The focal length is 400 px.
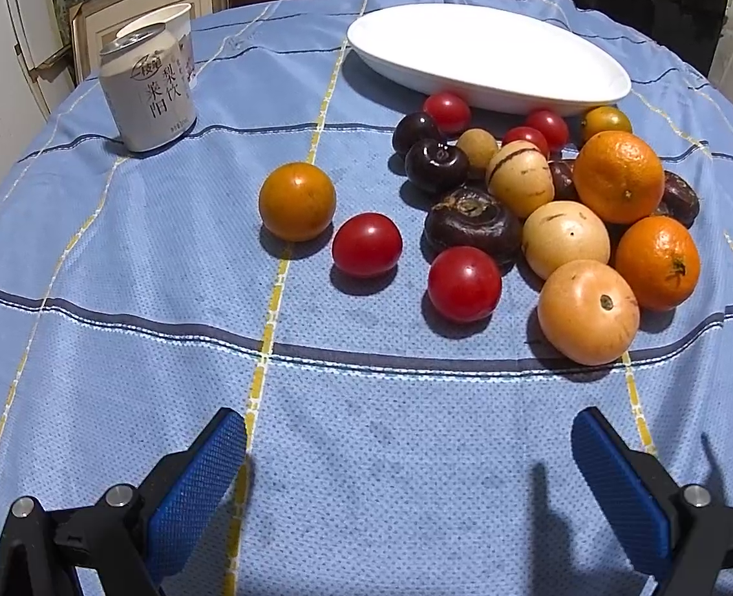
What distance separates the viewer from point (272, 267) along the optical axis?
0.613 feet

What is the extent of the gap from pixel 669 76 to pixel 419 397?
1.543ft

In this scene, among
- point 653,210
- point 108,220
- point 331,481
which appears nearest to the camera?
point 331,481

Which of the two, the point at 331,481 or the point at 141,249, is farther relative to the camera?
the point at 141,249

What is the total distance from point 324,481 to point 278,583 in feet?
0.138

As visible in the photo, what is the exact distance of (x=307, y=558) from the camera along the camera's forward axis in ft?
0.370

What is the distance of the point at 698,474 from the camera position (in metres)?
0.112

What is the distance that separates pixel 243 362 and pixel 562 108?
9.67 inches

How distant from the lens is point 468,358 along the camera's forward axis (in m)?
0.155

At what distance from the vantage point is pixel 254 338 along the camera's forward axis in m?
0.164

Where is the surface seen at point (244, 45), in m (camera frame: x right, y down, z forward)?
(-0.149, -0.290, 0.378)

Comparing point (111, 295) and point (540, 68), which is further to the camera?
point (540, 68)

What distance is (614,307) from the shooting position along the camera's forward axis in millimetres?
131

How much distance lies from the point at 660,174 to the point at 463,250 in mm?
107

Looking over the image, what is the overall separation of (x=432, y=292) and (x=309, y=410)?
66mm

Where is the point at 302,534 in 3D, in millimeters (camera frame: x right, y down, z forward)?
(-24, 80, 118)

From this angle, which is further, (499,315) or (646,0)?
(646,0)

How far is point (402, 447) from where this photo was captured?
0.443 feet

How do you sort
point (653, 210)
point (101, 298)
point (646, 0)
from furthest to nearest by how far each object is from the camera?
1. point (646, 0)
2. point (101, 298)
3. point (653, 210)

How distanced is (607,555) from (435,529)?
66 mm

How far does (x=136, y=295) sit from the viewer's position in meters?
0.180

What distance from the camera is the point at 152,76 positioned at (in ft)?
0.701

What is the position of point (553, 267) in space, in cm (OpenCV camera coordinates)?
(8.2, -1.3, 16.0)
